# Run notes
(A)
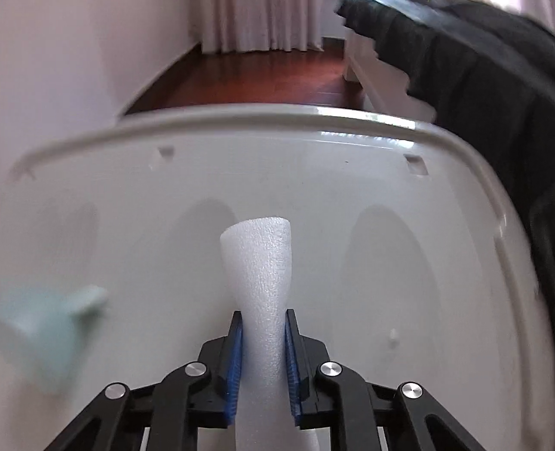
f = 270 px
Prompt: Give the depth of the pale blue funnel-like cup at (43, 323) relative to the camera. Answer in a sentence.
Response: Along the camera's viewing axis, the pale blue funnel-like cup at (43, 323) is 12.5 centimeters out.

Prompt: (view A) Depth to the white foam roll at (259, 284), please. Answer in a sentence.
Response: The image puts the white foam roll at (259, 284) at a depth of 11.6 centimeters.

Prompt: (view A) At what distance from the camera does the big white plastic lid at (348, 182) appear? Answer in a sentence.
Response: The range from the camera to the big white plastic lid at (348, 182) is 19.6 centimeters.

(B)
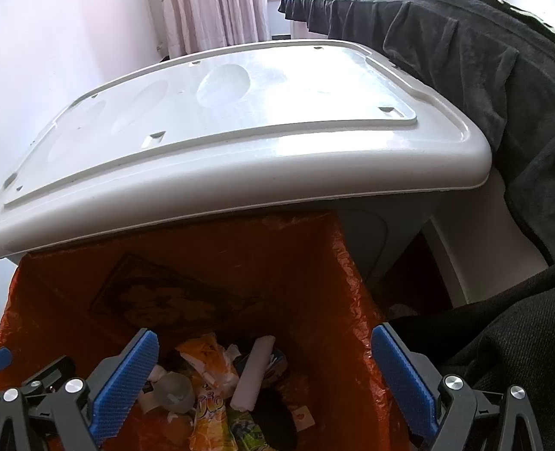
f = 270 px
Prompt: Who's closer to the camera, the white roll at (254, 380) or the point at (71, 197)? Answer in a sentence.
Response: The white roll at (254, 380) and the point at (71, 197) differ in depth, and the closer of them is the point at (71, 197).

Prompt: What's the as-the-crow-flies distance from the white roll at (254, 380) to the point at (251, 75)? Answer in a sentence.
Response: The white roll at (254, 380) and the point at (251, 75) sit about 41.3 centimeters from each other.

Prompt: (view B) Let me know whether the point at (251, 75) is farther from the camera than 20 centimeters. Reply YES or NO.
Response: YES

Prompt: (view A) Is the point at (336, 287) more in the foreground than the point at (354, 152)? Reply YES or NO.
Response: YES

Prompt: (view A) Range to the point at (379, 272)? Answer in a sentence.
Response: The point at (379, 272) is at a depth of 15.1 centimeters.

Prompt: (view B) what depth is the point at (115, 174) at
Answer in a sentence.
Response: Measured from the camera, the point at (115, 174) is 19.4 centimeters away.

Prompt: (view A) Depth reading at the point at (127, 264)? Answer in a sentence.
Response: Seen from the camera, the point at (127, 264) lies at a depth of 15.7 centimeters.

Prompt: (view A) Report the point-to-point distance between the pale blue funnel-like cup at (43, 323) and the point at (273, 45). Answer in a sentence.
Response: The pale blue funnel-like cup at (43, 323) and the point at (273, 45) are 194.6 centimeters apart.

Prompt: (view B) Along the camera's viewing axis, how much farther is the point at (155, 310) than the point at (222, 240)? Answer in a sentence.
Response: Measured from the camera, the point at (155, 310) sits behind the point at (222, 240) by 8.2 centimeters.

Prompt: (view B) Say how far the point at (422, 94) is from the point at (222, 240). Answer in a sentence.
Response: The point at (422, 94) and the point at (222, 240) are 28.8 centimeters apart.

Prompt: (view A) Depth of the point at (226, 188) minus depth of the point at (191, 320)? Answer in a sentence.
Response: Measured from the camera, the point at (226, 188) sits behind the point at (191, 320) by 6.0 centimeters.

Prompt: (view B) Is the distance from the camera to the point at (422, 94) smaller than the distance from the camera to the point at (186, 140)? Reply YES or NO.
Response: NO

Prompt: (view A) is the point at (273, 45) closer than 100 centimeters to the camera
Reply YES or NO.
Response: NO

